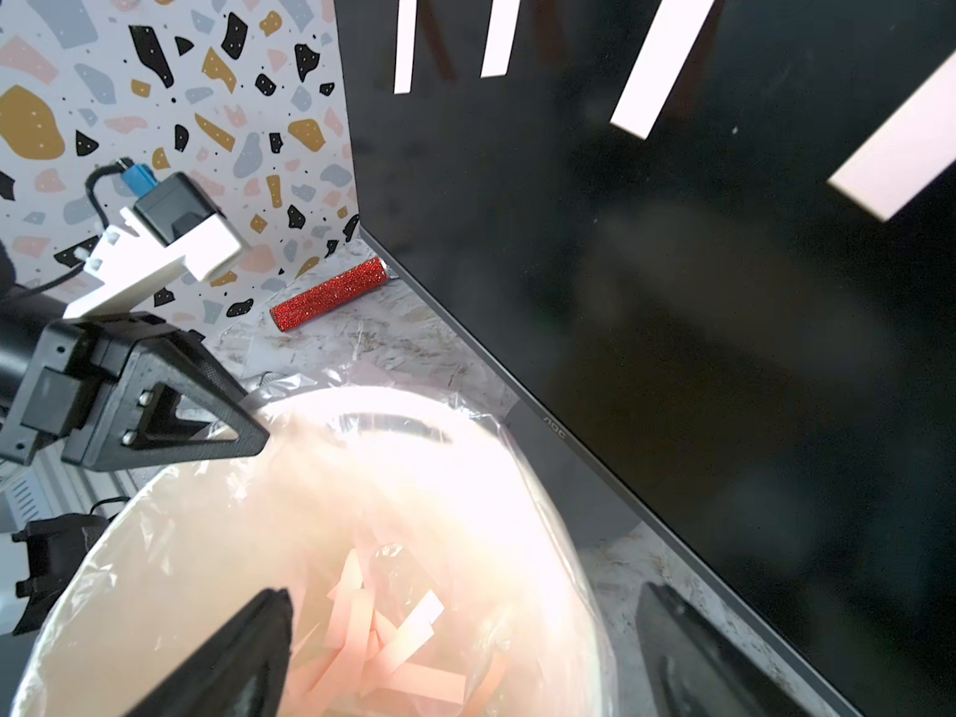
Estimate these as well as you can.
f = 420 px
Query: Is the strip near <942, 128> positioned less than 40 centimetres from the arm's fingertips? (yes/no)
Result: Yes.
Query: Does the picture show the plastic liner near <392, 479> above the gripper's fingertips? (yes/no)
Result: Yes.
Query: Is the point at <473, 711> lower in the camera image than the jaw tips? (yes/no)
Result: Yes.
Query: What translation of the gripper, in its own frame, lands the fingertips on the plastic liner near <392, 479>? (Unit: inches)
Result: Left: 2.3 inches, down: 4.5 inches, forward: 6.9 inches.
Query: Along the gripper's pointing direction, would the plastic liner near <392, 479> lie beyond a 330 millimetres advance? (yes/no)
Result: No.
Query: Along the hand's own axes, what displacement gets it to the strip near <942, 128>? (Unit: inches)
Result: Right: 5.3 inches, up: 3.6 inches, forward: 2.9 inches.
